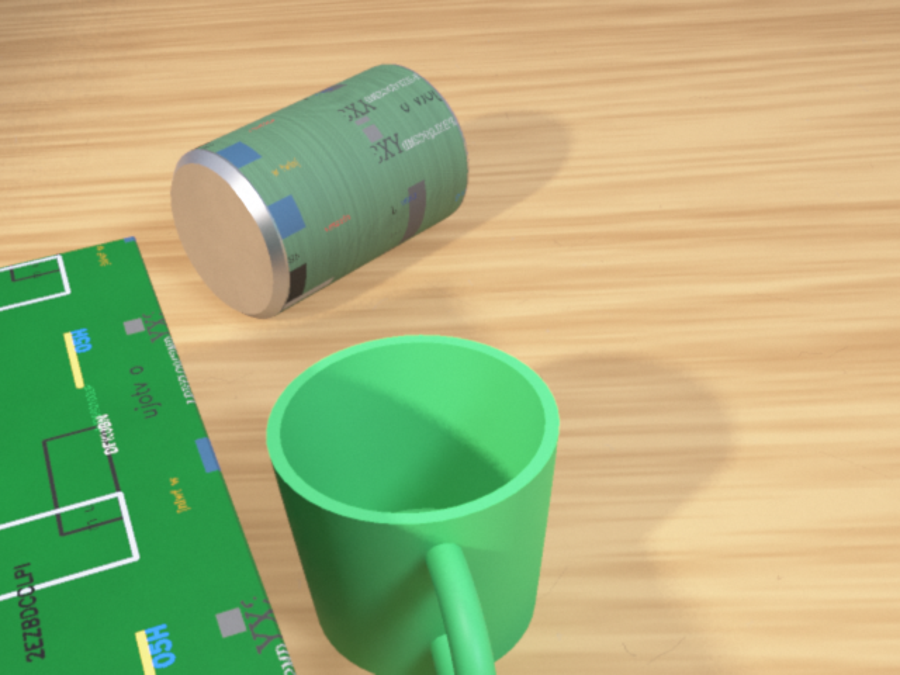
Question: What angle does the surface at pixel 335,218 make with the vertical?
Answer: 14°.

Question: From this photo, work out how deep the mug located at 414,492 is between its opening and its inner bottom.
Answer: 6 cm.

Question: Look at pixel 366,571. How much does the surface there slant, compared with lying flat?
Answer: 85°.

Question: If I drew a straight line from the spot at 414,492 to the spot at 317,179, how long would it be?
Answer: 14 cm.

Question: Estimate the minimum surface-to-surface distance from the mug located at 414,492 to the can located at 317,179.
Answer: 10 cm.

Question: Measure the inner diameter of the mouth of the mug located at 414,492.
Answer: 7 cm.

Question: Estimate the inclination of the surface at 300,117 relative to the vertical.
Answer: 88°.

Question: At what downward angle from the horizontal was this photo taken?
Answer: 36°.

